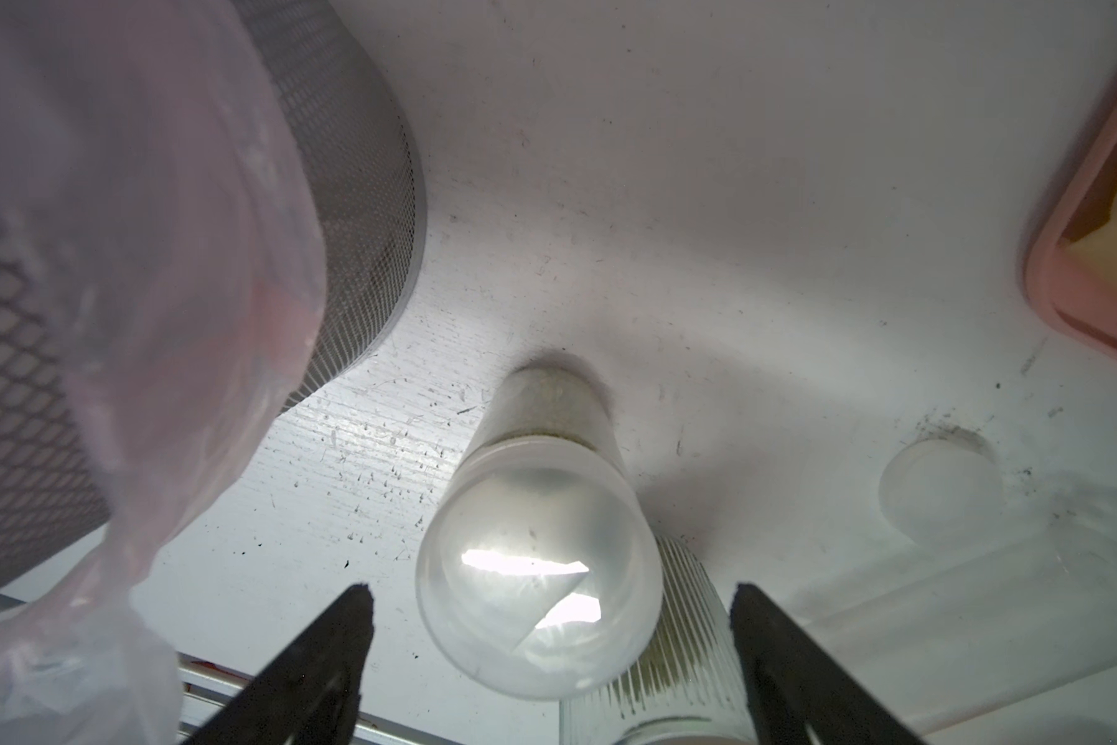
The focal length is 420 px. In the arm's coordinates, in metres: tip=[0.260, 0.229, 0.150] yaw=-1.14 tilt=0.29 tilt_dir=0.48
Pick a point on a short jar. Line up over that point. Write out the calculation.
Short jar: at (537, 579)
Going straight down, the gripper lands at: (551, 575)
Gap right in the image ≈ -0.003 m
Gap up in the image ≈ -0.001 m
Image right, in the arm's axes = (cos(yaw), sin(yaw)) = (cos(-1.14), sin(-1.14)) = (0.418, -0.909)
Image up, in the arm's axes = (-sin(yaw), cos(yaw)) = (0.909, 0.418)
Move = gap right × image right + gap up × image up = -0.003 × (0.418, -0.909) + (-0.001) × (0.909, 0.418) = (-0.002, 0.002) m
Target = tip + move = (0.260, 0.229) + (-0.002, 0.002) = (0.258, 0.231) m
Distance to move = √((-0.002)² + 0.002²) = 0.003 m
Lined up already (within 0.02 m)? 0.003 < 0.02, so yes
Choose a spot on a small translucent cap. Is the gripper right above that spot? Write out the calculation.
Small translucent cap: at (938, 490)
Going straight down, the gripper lands at: (551, 575)
Gap right in the image ≈ 0.219 m
Gap up in the image ≈ -0.037 m (as if seen from straight overhead; perspective puts the point's pixel above the landing spot)
Image right, in the arm's axes = (cos(yaw), sin(yaw)) = (cos(-1.14), sin(-1.14)) = (0.418, -0.909)
Image up, in the arm's axes = (-sin(yaw), cos(yaw)) = (0.909, 0.418)
Move = gap right × image right + gap up × image up = 0.219 × (0.418, -0.909) + (-0.037) × (0.909, 0.418) = (0.058, -0.215) m
Target = tip + move = (0.260, 0.229) + (0.058, -0.215) = (0.318, 0.014) m
Distance to move = √(0.058² + (-0.215)²) = 0.223 m
Lined up (within 0.02 m)? 0.223 ≥ 0.02, so no
